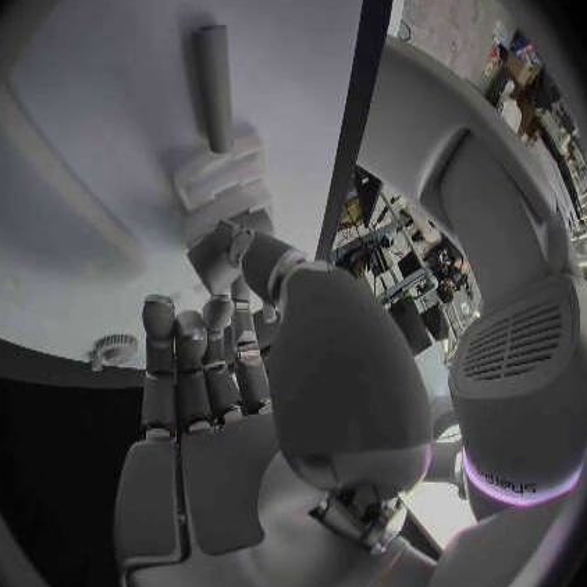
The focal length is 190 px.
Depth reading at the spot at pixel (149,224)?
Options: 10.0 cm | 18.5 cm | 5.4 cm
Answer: 10.0 cm
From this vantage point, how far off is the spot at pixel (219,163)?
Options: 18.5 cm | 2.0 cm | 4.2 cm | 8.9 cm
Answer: 8.9 cm
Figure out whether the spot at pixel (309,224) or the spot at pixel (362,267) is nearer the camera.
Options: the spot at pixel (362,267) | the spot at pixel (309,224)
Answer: the spot at pixel (309,224)
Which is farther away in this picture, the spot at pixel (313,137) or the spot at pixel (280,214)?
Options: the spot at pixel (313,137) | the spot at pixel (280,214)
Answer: the spot at pixel (280,214)
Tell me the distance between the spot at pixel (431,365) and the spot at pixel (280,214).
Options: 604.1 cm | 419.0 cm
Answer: 419.0 cm
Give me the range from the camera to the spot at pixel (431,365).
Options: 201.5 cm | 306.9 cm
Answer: 306.9 cm
